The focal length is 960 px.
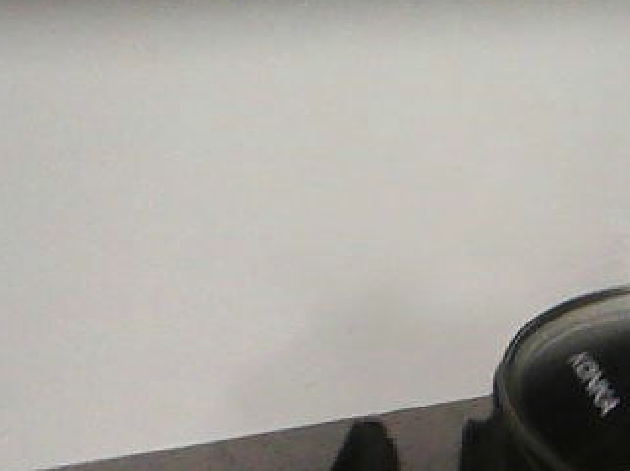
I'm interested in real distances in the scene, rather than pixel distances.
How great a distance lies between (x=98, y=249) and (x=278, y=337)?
0.11 meters

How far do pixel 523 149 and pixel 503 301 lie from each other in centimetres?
9.6

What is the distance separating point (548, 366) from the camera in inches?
12.61

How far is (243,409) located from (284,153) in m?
0.15

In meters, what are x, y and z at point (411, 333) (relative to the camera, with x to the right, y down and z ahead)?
(0.057, 0.058, 0.567)

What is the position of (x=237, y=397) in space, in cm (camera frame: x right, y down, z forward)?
(-4.3, 9.2, 55.8)

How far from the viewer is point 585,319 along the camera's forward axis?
346 millimetres

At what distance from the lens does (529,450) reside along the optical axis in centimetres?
28.0

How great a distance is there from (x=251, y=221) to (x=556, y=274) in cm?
19.1

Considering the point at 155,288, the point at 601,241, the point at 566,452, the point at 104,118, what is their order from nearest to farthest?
1. the point at 566,452
2. the point at 104,118
3. the point at 155,288
4. the point at 601,241

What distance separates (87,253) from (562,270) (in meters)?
0.27

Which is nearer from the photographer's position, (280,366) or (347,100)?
(347,100)

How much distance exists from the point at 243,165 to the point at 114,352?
0.12 meters

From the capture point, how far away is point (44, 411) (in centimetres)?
53.4

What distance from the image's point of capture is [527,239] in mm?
560

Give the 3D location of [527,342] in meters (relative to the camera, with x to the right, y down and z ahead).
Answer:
(0.075, 0.038, 0.335)

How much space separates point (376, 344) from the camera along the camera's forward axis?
0.56m

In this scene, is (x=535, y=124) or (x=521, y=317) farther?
(x=521, y=317)

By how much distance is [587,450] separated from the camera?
0.28 metres

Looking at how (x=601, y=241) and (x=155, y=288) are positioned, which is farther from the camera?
(x=601, y=241)

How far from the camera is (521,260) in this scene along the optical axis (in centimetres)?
56.4

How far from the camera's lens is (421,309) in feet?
1.84

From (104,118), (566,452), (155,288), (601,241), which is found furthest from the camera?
(601,241)
